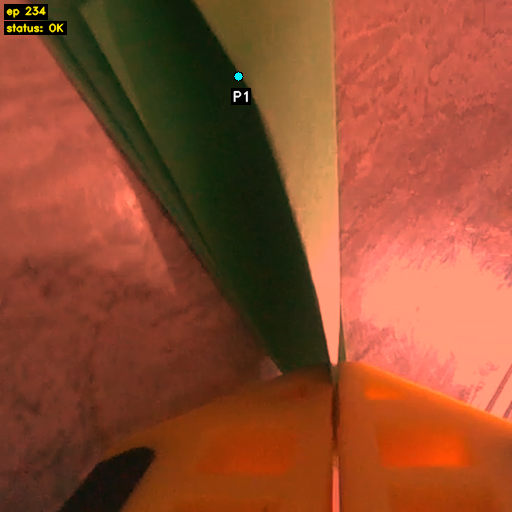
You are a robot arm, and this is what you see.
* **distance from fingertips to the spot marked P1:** 5.6 centimetres
